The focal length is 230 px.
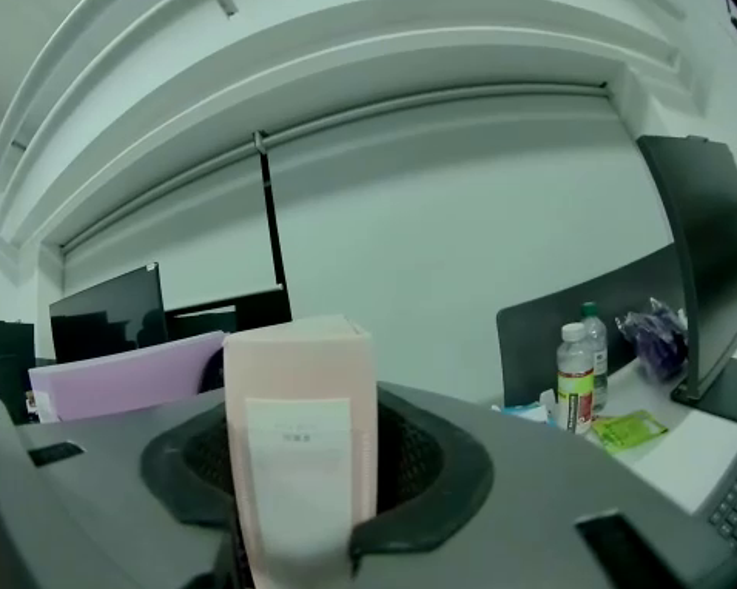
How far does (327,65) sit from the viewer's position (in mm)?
524

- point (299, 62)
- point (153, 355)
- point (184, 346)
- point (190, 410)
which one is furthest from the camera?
point (299, 62)

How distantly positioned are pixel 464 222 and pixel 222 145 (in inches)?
37.28

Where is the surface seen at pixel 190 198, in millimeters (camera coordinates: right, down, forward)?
(-742, -401, 744)

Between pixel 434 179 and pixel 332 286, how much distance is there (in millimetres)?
488

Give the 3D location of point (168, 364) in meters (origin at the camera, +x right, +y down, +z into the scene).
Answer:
(-0.185, 0.074, 0.169)

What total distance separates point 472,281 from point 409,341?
0.881 feet

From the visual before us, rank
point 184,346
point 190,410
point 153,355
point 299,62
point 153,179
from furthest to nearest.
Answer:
point 153,179
point 299,62
point 184,346
point 153,355
point 190,410

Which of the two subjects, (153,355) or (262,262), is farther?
(262,262)

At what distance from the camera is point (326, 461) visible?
0.250 ft

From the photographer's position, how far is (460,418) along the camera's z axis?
0.078m

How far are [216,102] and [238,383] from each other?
37.44 inches

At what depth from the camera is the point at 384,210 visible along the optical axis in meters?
0.727

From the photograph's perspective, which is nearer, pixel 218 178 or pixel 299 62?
pixel 299 62

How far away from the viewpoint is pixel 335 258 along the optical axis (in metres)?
0.732

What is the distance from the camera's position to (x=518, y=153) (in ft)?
2.331

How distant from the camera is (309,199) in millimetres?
735

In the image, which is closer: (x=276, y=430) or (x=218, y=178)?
(x=276, y=430)

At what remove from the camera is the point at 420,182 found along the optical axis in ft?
2.371

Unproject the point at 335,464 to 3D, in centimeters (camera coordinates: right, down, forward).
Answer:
(-1.0, 6.3, 7.7)

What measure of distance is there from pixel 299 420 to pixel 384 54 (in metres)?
0.909

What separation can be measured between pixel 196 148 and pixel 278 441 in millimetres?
1052

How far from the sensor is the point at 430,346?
0.724 m
